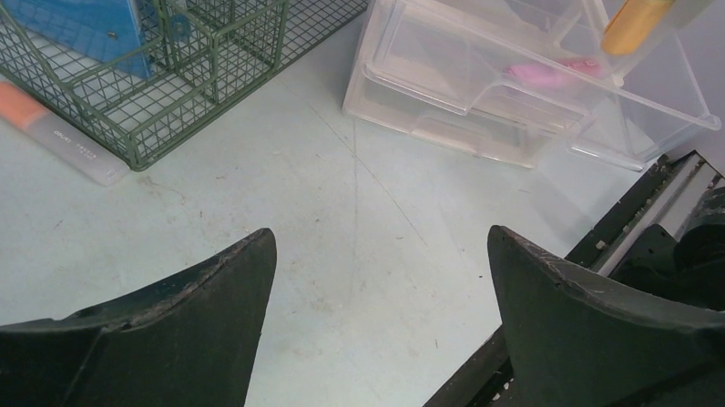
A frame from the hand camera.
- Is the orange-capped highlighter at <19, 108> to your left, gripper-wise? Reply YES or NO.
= YES
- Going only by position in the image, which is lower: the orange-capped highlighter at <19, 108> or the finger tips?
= the finger tips
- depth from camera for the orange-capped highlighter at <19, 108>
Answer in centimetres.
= 29.4
